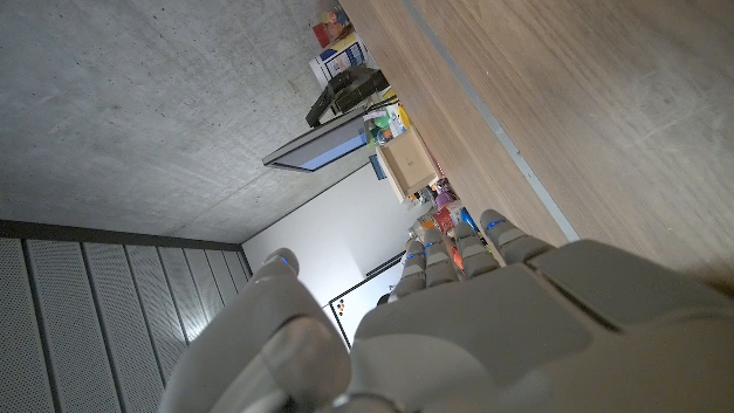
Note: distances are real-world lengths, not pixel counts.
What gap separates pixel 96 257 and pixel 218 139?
866 millimetres

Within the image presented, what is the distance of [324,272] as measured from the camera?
7.841 ft

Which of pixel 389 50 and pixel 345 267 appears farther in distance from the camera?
pixel 345 267

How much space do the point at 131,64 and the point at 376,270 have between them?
5.570 ft

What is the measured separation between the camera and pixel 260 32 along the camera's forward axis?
3.342 ft

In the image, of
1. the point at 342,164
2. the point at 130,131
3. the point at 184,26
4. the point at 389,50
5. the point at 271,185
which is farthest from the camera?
the point at 342,164

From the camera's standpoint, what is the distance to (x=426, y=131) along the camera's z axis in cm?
53.3

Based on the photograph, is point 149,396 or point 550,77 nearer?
point 550,77

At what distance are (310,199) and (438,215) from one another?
193.1cm

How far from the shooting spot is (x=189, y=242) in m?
2.001

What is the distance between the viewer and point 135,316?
1.375m

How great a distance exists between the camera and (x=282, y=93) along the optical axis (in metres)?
1.315

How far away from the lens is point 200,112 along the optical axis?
1.173m

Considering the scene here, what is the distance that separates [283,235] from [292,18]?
1.845 m

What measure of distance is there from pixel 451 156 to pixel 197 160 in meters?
1.411

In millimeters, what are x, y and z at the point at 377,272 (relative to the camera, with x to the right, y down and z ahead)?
(83, 476, 2015)

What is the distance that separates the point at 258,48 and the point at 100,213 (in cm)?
117.1

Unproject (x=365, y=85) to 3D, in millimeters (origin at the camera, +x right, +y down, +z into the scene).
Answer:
(-3, -300, 722)

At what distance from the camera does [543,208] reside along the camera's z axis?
28.0 cm

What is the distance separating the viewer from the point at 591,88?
0.555 ft

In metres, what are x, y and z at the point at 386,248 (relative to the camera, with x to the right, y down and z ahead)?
(0.182, 0.358, 2.354)

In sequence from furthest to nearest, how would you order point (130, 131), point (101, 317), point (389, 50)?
point (101, 317)
point (130, 131)
point (389, 50)

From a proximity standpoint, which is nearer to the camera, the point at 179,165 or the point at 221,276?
the point at 179,165
